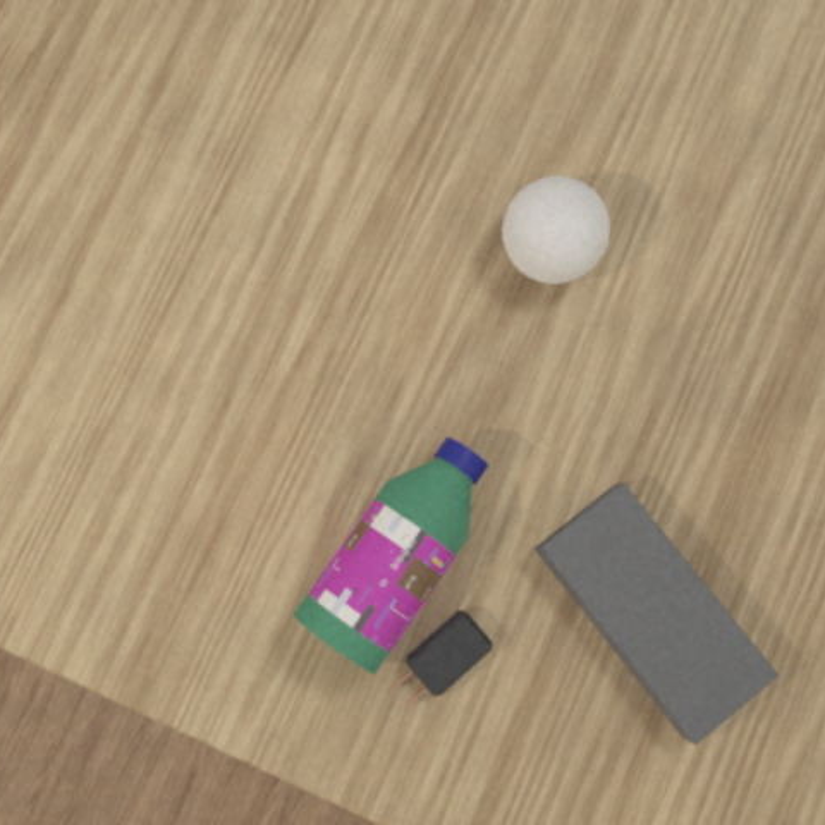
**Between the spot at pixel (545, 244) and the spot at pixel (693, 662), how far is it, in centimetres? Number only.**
25

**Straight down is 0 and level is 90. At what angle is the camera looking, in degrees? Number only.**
9

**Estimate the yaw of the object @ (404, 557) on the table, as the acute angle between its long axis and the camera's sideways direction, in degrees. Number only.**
55

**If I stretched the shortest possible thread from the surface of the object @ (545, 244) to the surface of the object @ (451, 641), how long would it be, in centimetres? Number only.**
20

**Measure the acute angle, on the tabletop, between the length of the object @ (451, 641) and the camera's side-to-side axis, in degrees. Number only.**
41

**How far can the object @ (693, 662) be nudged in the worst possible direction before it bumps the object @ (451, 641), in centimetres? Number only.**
5

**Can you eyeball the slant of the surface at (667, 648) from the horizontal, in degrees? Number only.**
0

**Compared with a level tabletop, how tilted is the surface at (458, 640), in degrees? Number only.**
0

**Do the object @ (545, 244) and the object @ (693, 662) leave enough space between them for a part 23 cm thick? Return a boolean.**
false

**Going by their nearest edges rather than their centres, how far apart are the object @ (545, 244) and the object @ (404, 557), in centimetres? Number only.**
11

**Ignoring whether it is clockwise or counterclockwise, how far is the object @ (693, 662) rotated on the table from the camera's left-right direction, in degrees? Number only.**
52

